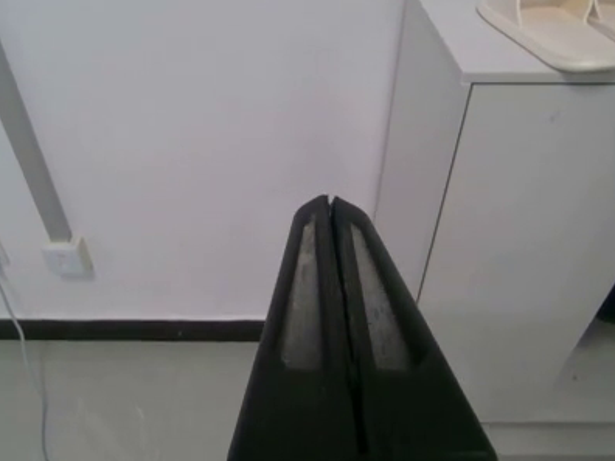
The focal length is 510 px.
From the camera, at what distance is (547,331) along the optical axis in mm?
651

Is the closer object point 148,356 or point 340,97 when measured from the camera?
point 340,97

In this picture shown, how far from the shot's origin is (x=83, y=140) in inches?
28.88

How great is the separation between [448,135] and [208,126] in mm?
384

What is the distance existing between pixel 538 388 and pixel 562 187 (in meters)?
0.40

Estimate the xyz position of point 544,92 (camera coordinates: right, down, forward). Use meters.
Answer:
(0.191, -0.112, 0.416)

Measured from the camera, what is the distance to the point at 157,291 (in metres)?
0.96

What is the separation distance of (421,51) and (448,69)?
3.98 inches

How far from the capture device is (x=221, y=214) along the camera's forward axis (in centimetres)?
83.8

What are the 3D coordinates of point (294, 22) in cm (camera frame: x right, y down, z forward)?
(-1.7, -26.0, 63.5)

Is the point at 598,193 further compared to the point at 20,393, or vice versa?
the point at 20,393

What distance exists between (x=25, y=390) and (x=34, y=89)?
611 millimetres

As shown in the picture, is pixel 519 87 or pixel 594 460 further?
pixel 594 460

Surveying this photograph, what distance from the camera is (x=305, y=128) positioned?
0.73 metres

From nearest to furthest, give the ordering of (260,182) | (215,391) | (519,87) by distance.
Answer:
1. (519,87)
2. (260,182)
3. (215,391)

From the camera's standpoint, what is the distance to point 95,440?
90.5 centimetres

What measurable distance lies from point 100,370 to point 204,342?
21.2 centimetres

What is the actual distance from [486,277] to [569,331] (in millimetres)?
178

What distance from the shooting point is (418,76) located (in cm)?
55.7

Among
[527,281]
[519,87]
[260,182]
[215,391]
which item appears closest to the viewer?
[519,87]

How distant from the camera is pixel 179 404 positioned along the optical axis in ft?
3.14

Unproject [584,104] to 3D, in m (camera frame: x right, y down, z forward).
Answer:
(0.229, -0.104, 0.426)

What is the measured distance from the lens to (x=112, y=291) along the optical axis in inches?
37.56
